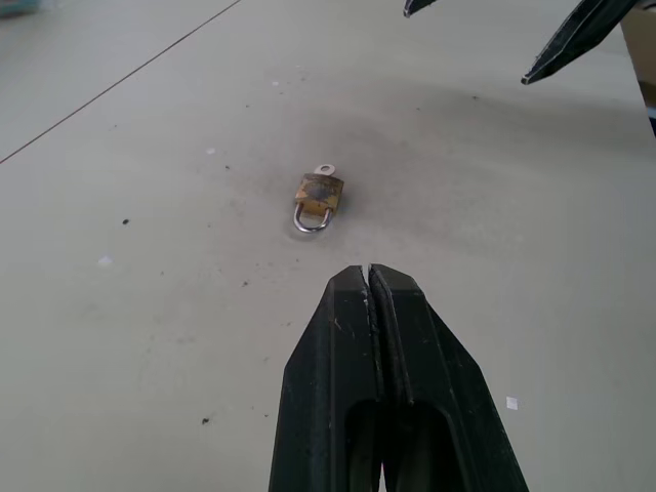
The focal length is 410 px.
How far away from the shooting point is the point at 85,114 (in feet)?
0.859

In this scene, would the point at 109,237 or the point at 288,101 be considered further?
the point at 288,101

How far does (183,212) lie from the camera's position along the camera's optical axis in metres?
0.213

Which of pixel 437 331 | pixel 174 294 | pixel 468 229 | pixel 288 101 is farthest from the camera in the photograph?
pixel 288 101

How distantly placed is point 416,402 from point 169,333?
0.137 m

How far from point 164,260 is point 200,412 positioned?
7.6 centimetres

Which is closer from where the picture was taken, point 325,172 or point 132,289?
point 132,289

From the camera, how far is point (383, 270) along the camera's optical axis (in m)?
0.087

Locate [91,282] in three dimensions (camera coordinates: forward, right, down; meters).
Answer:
(0.182, -0.107, 0.016)

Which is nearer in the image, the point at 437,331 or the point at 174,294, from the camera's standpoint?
the point at 437,331

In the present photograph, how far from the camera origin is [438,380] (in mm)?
61

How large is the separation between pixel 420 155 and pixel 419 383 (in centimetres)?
22.0

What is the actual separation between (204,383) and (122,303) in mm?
54

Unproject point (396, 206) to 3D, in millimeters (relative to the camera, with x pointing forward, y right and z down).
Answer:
(229, 39, -23)

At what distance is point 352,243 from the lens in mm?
210

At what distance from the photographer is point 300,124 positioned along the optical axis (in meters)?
0.272

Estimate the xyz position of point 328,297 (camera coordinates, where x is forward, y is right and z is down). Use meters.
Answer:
(0.078, 0.000, 0.010)

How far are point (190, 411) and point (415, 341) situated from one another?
0.378 feet

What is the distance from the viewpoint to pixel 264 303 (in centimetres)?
18.2

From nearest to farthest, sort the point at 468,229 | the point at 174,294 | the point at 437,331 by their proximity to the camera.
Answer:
the point at 437,331, the point at 174,294, the point at 468,229

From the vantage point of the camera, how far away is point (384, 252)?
20.7cm

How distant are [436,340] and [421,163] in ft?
0.670

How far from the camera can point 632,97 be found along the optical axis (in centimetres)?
33.7
